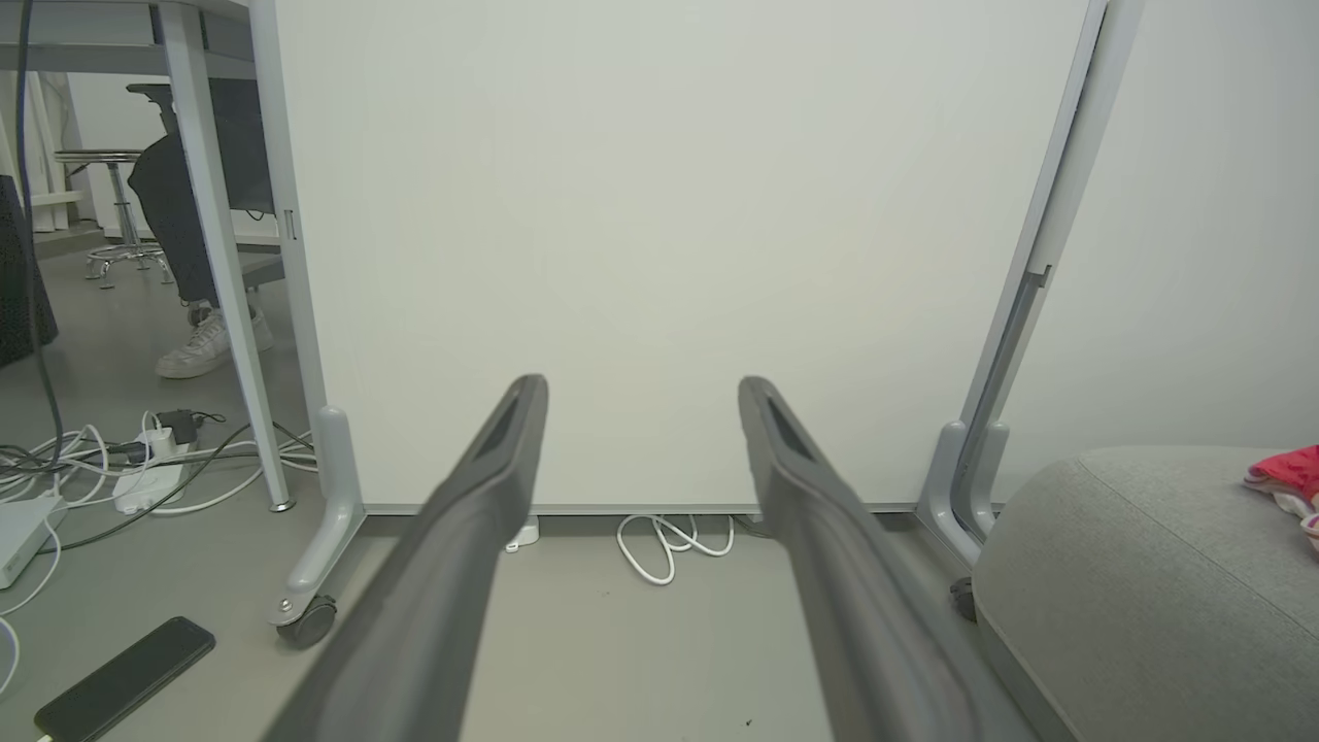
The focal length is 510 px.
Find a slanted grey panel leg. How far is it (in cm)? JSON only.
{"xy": [345, 513], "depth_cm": 74.0}
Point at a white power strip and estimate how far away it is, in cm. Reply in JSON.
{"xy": [139, 487], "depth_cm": 84.3}
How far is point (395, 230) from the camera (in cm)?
63.0
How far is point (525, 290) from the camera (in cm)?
67.5
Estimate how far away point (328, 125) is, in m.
0.58
